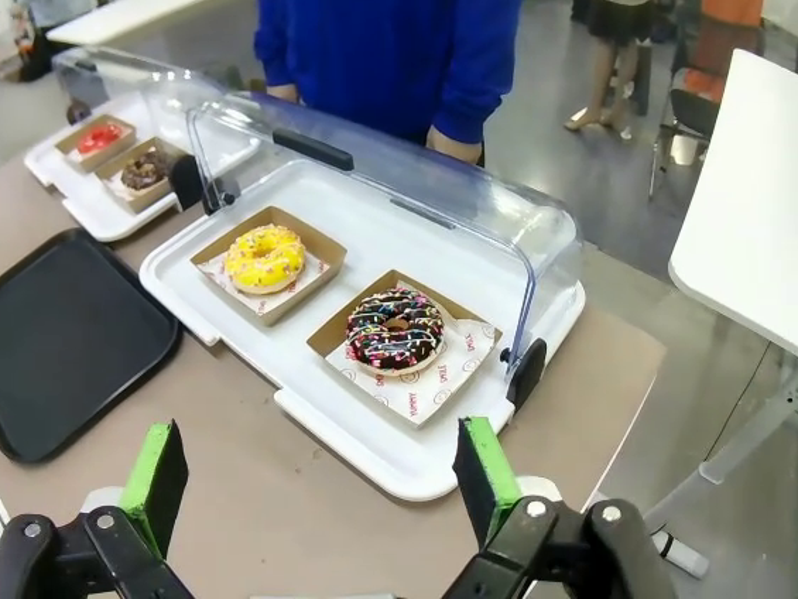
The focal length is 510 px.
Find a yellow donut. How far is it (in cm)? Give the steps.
Position in the image: (264, 259)
Opposite edges: (232, 279), (300, 241)
Apparent span = √((300 - 232)² + (279 - 241)²) = 78 px
Actual span ≈ 8.9 cm
Distance from the camera = focal length × actual span / apparent span = 510 × 8.9 / 78 = 58.2 cm
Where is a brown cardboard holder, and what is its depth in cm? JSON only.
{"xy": [321, 246], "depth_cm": 59.3}
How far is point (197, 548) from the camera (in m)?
0.381
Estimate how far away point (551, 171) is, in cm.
225.3
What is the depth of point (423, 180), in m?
0.394
